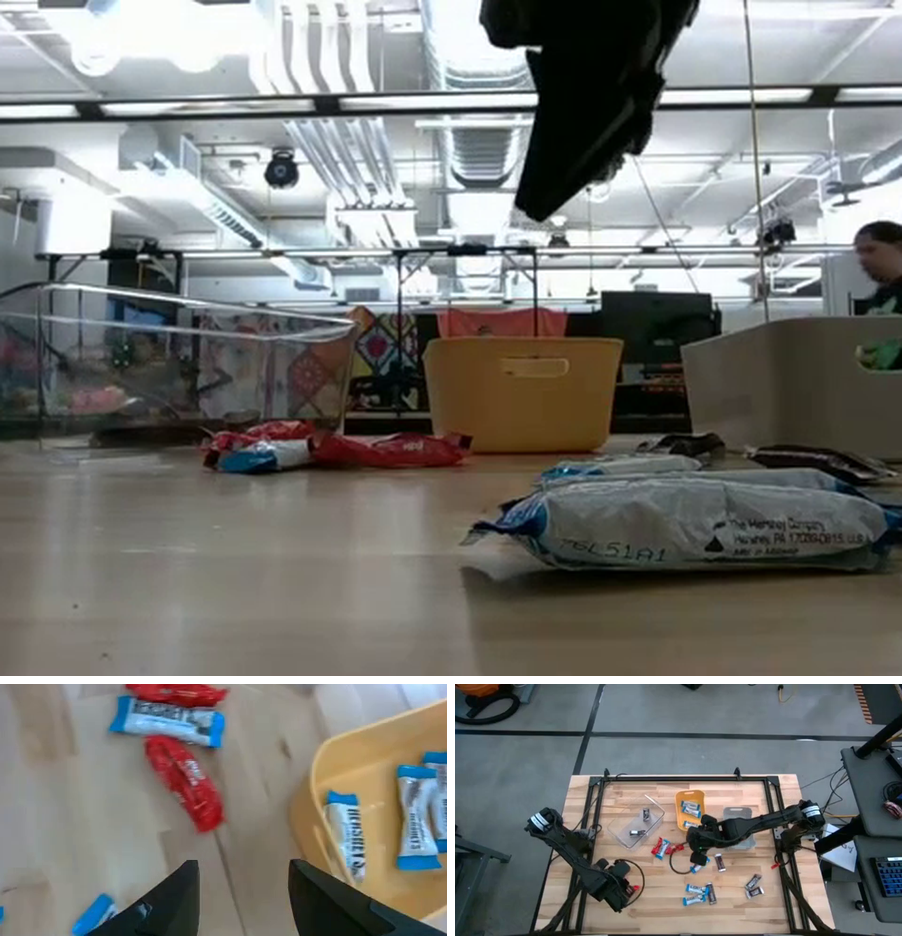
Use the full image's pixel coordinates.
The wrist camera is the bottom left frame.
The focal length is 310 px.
Q1. please estimate depth for the spot at (253, 695)
In mm, please. A rough figure will do. Format: JSON
A1. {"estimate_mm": 289}

Q2. What's the depth of the spot at (304, 725) in this frame in mm? A rough figure will do. Format: JSON
A2. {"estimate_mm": 290}

Q3. In this picture, how far from the camera is the orange basket located at (396, 892) in mm? A rough figure will do. Format: JSON
A3. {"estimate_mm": 259}

Q4. What's the 3D distance the spot at (84, 911) to the spot at (430, 701) in mm? A rough figure will do. Format: JSON
A4. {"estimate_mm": 376}

Q5. Let me know the depth of the spot at (231, 685). In mm, please. A rough figure will do. Format: JSON
A5. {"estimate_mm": 288}

Q6. The spot at (231, 685) to the orange basket located at (396, 892), how far in mm? A rough figure will do. Format: JSON
A6. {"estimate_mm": 232}

Q7. Find which of the spot at (430, 701) and the spot at (344, 803) lies farther from the camera. Format: JSON
A7. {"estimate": "spot at (430, 701)"}

